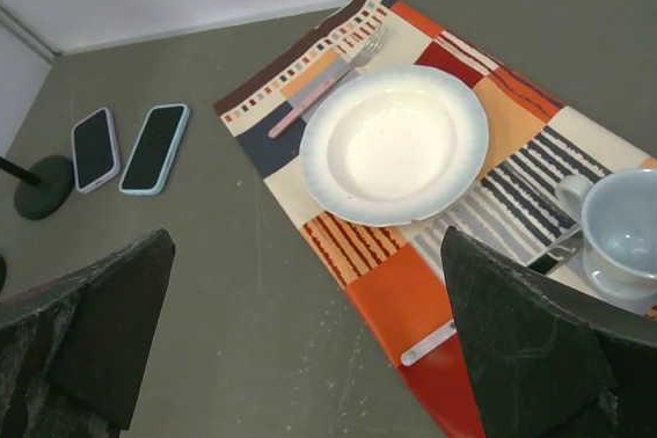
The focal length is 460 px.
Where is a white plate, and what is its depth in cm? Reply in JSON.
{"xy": [394, 145], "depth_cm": 52.0}
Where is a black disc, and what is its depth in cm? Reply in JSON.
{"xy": [36, 203], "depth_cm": 70.0}
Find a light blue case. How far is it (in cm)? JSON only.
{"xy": [158, 188], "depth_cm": 63.5}
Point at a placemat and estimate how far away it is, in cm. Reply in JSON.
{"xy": [386, 269], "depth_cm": 47.0}
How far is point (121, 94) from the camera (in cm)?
78.3
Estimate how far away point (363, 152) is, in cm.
52.9
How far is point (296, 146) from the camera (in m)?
0.59
